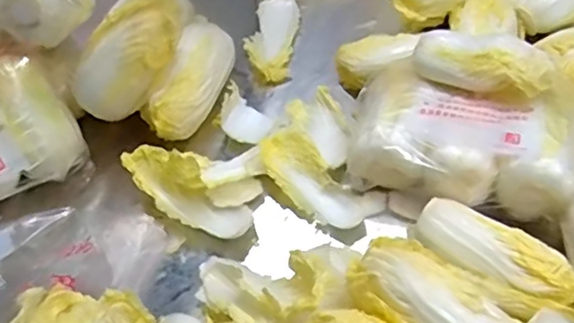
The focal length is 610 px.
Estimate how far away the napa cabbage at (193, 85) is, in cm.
60.3
